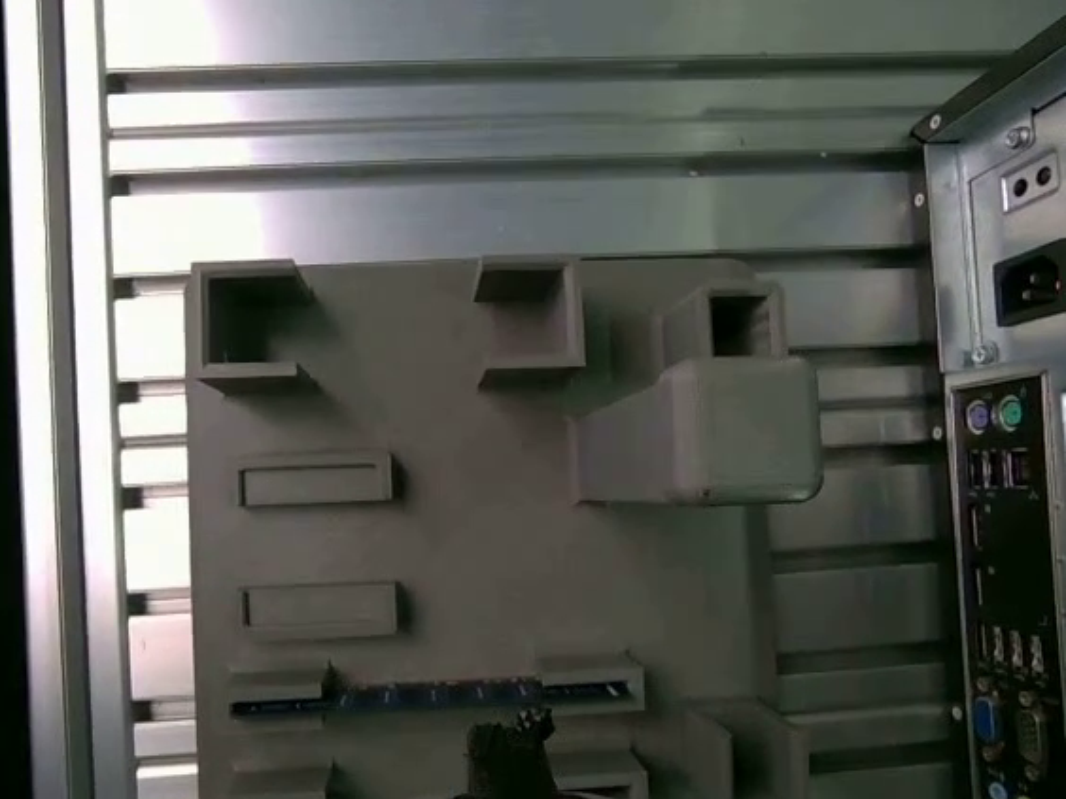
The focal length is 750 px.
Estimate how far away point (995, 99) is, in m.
0.259
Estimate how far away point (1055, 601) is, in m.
0.240
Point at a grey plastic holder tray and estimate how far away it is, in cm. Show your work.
Position in the image: (412, 575)
Endpoints: (191, 550), (761, 537)
Size in the image = √((761 - 191)² + (550 - 537)²) = 570 px
True size ≈ 21.5 cm
Depth = focal length × true size / size in the image = 750 × 21.5 / 570 = 28.3 cm
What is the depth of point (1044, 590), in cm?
24.5
